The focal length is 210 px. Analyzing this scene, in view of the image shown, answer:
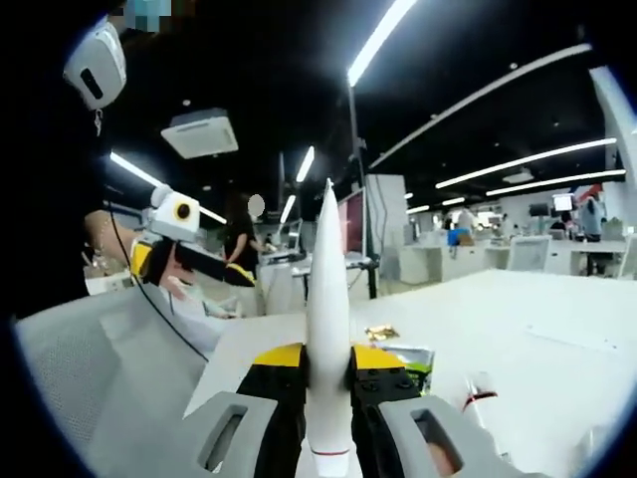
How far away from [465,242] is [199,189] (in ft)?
18.849

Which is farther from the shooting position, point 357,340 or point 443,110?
point 443,110

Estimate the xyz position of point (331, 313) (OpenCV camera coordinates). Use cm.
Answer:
(0.0, 3.0, 9.4)

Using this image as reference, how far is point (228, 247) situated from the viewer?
1880 mm

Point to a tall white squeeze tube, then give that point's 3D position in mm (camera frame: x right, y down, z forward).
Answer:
(328,329), at (-1, 37, 92)

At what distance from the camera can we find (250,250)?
2051 mm

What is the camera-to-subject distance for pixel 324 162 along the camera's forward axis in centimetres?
84.3

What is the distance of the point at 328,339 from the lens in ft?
0.296

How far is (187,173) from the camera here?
356.0 centimetres

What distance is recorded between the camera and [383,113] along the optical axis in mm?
2590

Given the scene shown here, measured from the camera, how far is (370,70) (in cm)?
172.5

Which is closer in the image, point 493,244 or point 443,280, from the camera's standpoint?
point 493,244

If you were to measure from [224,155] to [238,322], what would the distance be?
12.353 feet

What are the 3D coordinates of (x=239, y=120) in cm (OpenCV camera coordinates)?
(-130.4, -181.8, 238.4)

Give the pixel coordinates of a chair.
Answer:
(99, 367)

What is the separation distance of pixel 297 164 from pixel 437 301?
4193 millimetres

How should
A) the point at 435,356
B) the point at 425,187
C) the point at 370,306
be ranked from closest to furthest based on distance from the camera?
the point at 435,356, the point at 370,306, the point at 425,187

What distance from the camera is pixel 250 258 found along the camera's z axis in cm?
206.5

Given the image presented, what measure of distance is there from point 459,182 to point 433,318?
5.851 m
